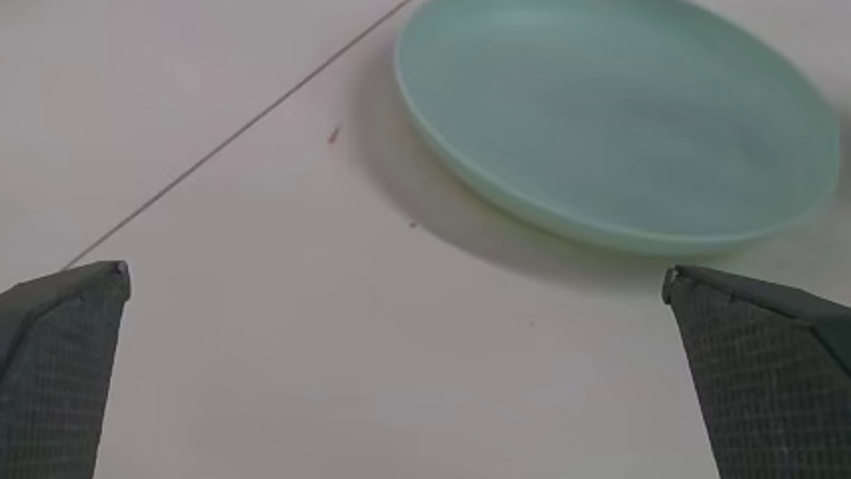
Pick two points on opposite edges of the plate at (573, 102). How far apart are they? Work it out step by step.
Physical size ≈ 18.3 cm
Endpoints: (398, 50), (835, 181)
Apparent size = sqrt((835 - 398)^2 + (181 - 50)^2) = 456 px
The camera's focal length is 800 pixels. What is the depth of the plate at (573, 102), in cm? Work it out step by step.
Distance from the camera = focal length * physical size / apparent size = 800 * 18.3 / 456 = 32.1 cm
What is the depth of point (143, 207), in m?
0.298
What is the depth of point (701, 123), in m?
0.353
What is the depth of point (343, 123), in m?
0.339
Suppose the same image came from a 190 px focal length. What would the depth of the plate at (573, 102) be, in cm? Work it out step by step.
Distance from the camera = focal length * physical size / apparent size = 190 * 18.3 / 456 = 7.6 cm
